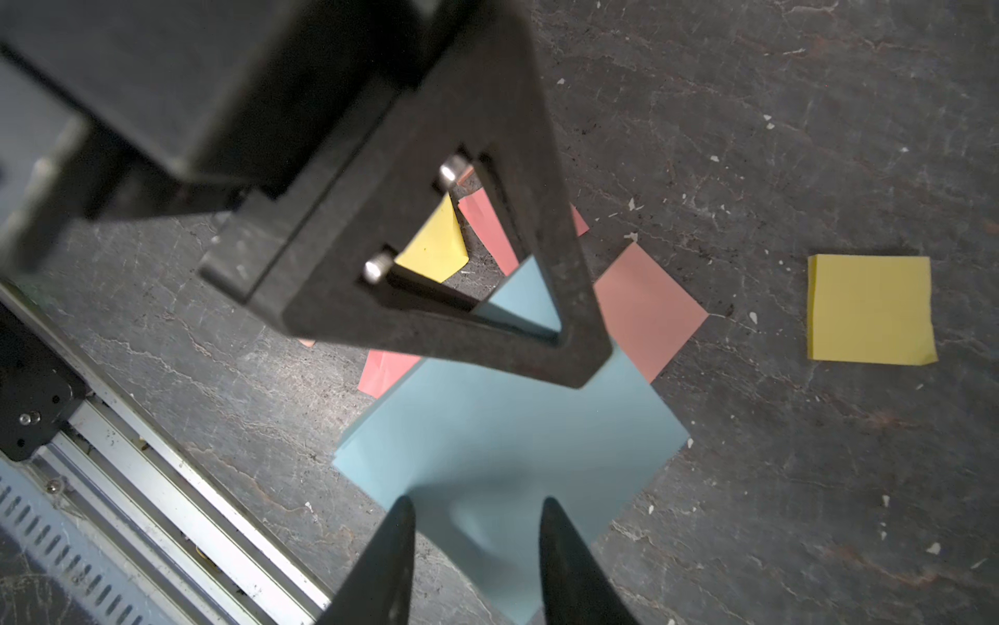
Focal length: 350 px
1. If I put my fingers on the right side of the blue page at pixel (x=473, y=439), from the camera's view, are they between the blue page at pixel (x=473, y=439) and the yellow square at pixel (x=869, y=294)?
Yes.
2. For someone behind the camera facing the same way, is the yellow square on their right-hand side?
Yes.
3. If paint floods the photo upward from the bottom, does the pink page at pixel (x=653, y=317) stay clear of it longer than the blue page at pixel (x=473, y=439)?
Yes.
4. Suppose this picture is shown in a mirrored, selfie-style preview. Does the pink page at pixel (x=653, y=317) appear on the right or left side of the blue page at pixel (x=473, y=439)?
Left.
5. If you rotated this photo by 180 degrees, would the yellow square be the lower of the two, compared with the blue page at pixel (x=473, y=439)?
Yes.
